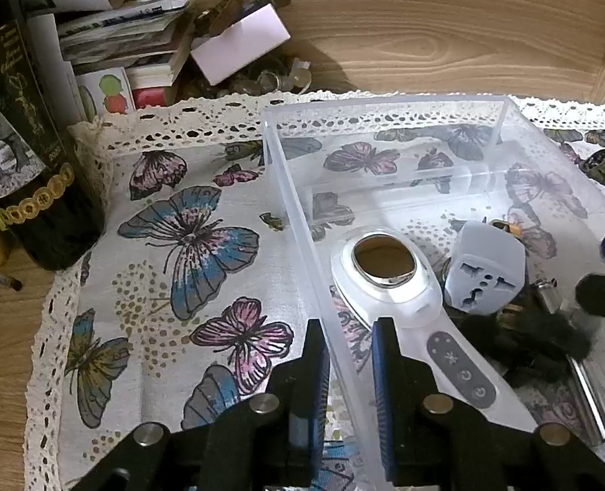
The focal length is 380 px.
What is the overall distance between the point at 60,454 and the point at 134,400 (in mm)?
55

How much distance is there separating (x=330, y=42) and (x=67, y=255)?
295 millimetres

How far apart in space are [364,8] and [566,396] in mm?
355

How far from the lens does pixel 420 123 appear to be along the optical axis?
0.699 feet

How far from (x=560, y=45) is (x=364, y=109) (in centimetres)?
35.4

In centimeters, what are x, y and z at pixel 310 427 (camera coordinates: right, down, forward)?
(0.1, 3.9, 7.5)

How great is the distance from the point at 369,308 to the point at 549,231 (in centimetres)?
16.3

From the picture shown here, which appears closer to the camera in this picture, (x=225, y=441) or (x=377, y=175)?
(x=225, y=441)

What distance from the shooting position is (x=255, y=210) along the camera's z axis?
245 mm

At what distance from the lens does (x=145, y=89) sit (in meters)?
0.236

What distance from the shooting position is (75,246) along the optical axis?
227 millimetres

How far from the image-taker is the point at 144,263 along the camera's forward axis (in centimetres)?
21.8

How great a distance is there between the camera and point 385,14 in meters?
0.315

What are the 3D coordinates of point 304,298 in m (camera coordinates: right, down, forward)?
(0.001, 0.028, 0.200)

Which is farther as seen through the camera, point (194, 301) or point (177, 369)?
point (194, 301)

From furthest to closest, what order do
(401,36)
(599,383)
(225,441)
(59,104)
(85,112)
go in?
(401,36) → (85,112) → (59,104) → (599,383) → (225,441)

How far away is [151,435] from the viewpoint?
0.223 ft

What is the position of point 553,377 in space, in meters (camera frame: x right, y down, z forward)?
(0.124, 0.069, 0.153)

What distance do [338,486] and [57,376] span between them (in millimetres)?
160

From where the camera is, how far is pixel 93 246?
23.1cm

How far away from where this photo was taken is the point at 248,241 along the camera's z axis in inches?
9.02

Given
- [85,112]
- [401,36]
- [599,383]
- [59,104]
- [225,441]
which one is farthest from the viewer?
[401,36]

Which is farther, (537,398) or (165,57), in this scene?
(165,57)
